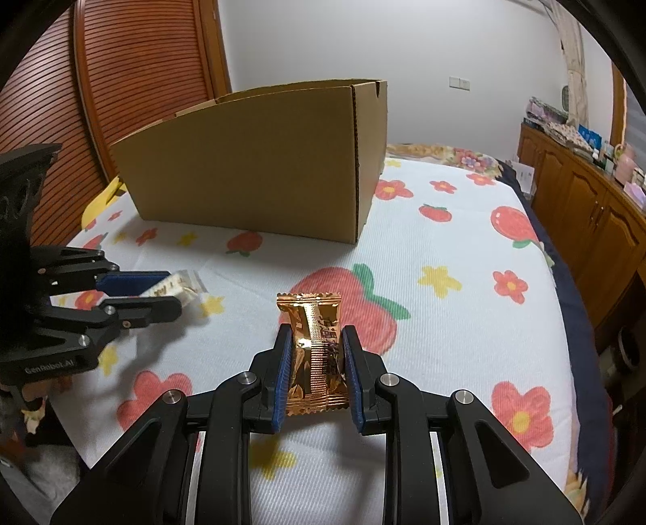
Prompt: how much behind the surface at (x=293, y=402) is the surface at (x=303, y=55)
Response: Around 53.9 in

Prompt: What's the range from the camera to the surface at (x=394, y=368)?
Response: Around 4.8 in

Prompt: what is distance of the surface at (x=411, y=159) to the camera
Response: Around 40.6 in

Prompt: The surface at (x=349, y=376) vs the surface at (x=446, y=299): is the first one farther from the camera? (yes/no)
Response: No

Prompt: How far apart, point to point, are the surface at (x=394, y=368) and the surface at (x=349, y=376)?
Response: Around 1.9 in

